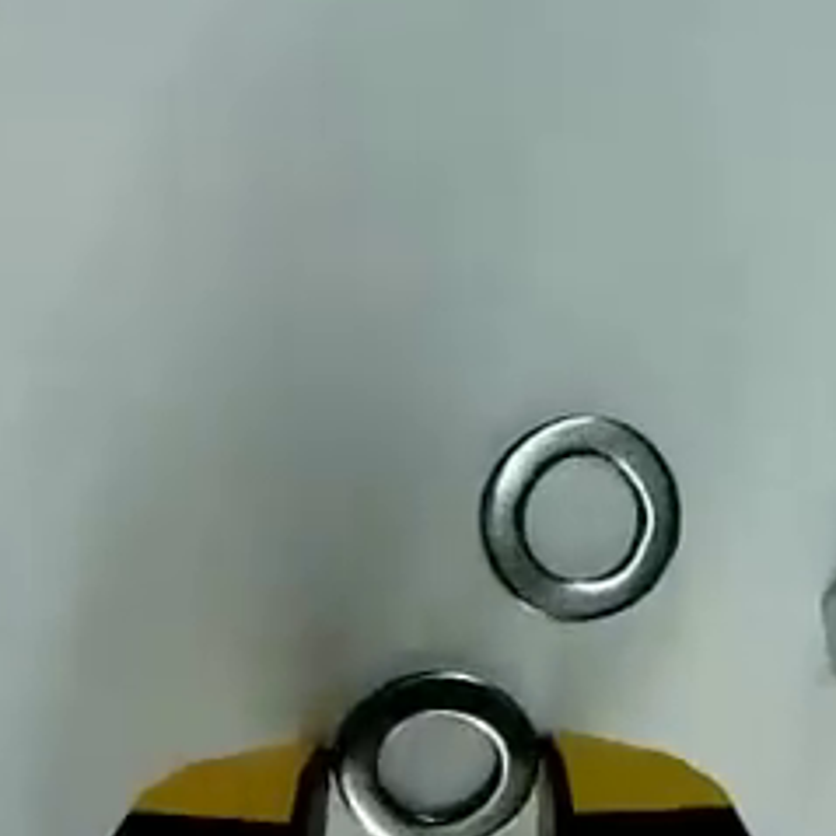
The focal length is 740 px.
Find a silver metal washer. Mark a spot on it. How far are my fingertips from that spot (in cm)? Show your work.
Where the fingertips would meet: pixel (457, 720), depth ≈ 12.8 cm
Silver metal washer: pixel (571, 438), depth ≈ 12.5 cm
Forward = object depth − fingertip depth = 12.5 − 12.8 = -0.3 cm
Right of the fingertips ≈ 1.9 cm
Down from the fingertips ≈ -5.2 cm
Straight-line distance = √(forward² + right² + down²) = √((-0.3)² + 1.9² + (-5.2)²) = 5.5 cm
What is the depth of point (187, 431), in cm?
12.5
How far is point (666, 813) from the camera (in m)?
0.08
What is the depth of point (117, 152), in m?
0.13
